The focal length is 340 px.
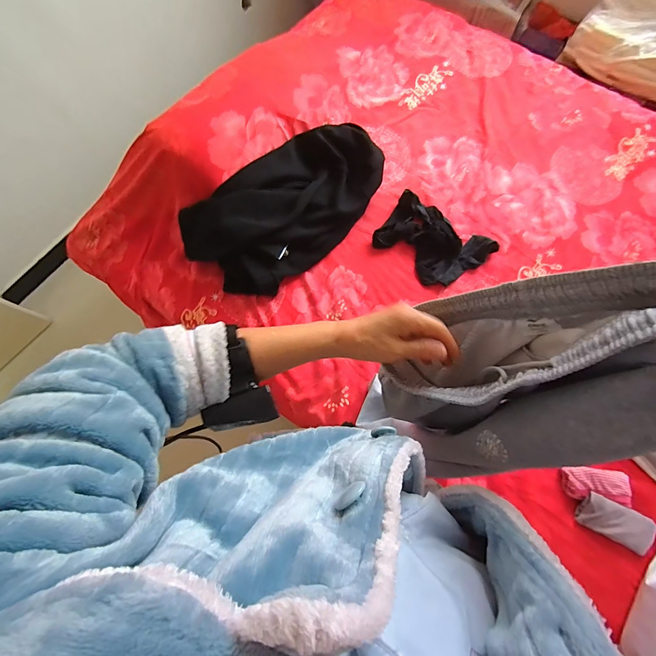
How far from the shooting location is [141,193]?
101.8 centimetres

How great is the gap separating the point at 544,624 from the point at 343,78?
4.745 ft

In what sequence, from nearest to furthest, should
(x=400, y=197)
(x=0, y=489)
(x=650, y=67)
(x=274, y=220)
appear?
(x=0, y=489) < (x=274, y=220) < (x=400, y=197) < (x=650, y=67)

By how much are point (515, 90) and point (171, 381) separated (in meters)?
1.526

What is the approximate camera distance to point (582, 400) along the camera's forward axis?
0.273 metres

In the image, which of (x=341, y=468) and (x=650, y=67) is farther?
(x=650, y=67)

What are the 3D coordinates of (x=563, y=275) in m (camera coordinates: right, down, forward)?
(0.200, -0.045, 0.294)

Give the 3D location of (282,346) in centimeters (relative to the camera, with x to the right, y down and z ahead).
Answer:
(-4.6, 1.8, 34.4)

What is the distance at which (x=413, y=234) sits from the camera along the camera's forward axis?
3.334ft

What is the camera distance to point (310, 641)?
101 millimetres

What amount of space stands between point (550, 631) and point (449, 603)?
0.198 feet

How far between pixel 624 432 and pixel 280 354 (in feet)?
0.921

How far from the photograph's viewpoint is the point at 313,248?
1.025 meters

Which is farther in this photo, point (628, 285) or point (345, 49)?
point (345, 49)

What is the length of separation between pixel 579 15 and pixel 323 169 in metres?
1.442

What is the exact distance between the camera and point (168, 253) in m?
1.040

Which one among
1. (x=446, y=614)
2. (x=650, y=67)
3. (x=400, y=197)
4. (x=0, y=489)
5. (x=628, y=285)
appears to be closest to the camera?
(x=0, y=489)

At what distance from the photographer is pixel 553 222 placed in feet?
3.488

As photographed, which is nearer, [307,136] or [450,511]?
[450,511]

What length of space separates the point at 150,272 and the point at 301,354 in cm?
90.0

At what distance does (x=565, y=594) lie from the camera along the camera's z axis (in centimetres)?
18.8

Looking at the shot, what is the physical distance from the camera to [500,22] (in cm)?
148.0

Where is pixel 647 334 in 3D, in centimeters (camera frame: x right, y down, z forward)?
(20.0, 0.4, 21.6)
